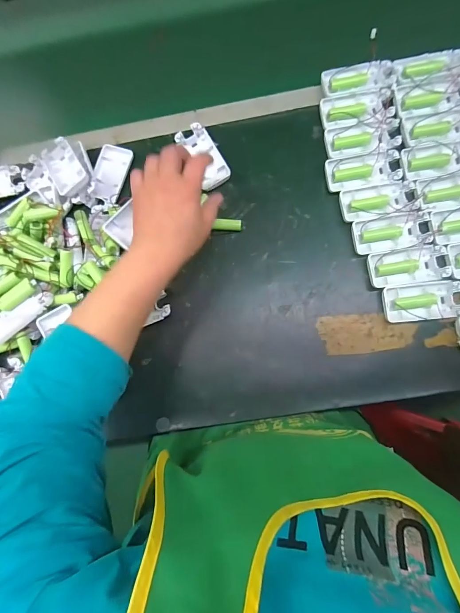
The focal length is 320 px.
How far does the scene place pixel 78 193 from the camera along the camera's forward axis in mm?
439

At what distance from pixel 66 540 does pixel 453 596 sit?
24.8cm

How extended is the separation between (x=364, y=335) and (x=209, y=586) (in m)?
0.325

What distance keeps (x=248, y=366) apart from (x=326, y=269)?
6.49 inches

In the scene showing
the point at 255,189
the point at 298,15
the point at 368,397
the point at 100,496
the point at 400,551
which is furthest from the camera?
the point at 298,15

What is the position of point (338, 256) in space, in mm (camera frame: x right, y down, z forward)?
(145, -67, 428)

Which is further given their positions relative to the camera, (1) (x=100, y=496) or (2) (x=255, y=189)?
(2) (x=255, y=189)

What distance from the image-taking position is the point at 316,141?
452mm

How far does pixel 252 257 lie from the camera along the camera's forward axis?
434 mm

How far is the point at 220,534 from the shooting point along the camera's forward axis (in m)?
0.197

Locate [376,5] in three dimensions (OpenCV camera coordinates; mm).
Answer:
(225, -464, 494)

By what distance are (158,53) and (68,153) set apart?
9.42 inches

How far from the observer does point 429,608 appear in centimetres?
19.1

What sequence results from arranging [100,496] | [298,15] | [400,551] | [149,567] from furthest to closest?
[298,15] > [100,496] > [400,551] > [149,567]

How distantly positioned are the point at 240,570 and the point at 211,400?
0.779 feet

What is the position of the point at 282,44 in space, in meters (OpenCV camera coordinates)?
(0.086, -0.432, 0.528)

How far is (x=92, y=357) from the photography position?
0.310 m

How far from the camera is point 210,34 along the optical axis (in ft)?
1.742

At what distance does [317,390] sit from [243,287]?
0.161m

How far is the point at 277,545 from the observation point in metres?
0.220

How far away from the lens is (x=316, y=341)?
0.413m

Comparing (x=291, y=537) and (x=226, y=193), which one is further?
(x=226, y=193)

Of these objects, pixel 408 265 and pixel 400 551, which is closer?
pixel 400 551
